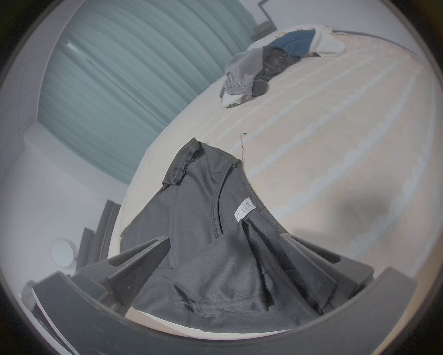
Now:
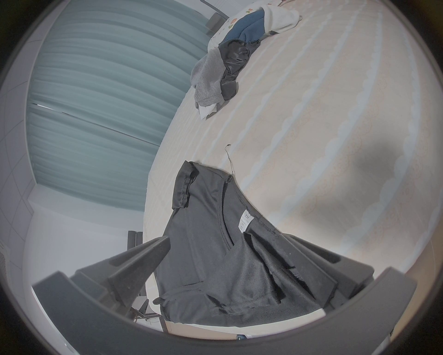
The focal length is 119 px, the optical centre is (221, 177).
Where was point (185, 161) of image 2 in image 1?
[193, 138]
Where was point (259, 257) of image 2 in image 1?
[253, 251]
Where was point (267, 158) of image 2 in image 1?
[284, 153]
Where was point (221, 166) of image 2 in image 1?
[231, 151]
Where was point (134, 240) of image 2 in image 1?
[110, 212]
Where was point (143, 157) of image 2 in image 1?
[147, 132]
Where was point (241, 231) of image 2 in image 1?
[237, 219]
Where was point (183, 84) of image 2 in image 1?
[210, 75]
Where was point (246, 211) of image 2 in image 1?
[248, 198]
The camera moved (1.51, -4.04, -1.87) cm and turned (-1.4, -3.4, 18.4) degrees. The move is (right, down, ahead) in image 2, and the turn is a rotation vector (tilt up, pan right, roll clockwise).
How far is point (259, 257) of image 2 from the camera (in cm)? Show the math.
Same point in image 1: (253, 251)
Lens distortion: too large to triangulate
Estimated depth ≈ 13.5 cm
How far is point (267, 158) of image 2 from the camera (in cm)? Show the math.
Same point in image 1: (284, 153)
Lens distortion: too large to triangulate
Estimated depth ≈ 17.5 cm
